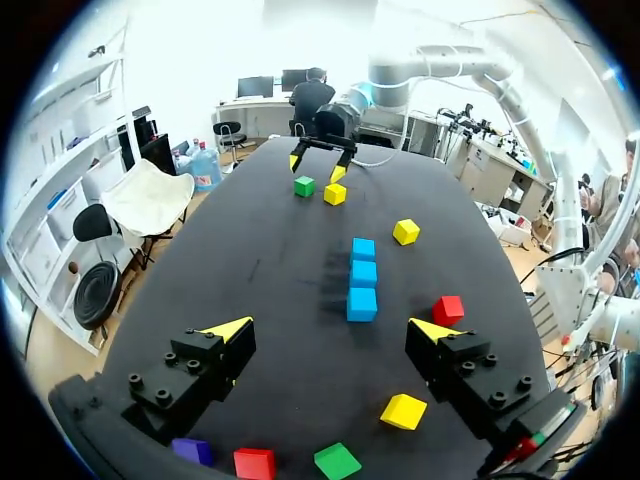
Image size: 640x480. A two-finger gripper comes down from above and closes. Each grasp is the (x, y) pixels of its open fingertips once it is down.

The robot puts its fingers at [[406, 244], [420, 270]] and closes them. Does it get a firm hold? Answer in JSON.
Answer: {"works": false, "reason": "finger_hits_object"}

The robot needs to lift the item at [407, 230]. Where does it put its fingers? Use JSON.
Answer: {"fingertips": [[384, 236], [421, 234]]}

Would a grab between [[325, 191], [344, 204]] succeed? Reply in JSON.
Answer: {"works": true}

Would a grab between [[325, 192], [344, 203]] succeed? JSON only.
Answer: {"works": true}

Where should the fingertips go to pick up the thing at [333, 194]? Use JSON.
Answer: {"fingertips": [[323, 191], [347, 205]]}

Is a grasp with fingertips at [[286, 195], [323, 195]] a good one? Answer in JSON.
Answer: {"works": false, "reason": "slips"}

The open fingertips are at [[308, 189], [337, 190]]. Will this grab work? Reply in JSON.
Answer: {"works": false, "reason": "finger_hits_object"}

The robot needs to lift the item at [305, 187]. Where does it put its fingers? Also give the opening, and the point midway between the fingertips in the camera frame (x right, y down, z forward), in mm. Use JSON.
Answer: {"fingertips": [[289, 189], [319, 190]], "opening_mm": 61, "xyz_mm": [-53, -114, 429]}

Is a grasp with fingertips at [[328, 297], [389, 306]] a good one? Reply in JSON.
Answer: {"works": true}

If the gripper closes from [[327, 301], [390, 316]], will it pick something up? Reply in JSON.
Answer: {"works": true}

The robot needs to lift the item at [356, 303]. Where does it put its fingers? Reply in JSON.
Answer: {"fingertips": [[338, 307], [379, 308]]}

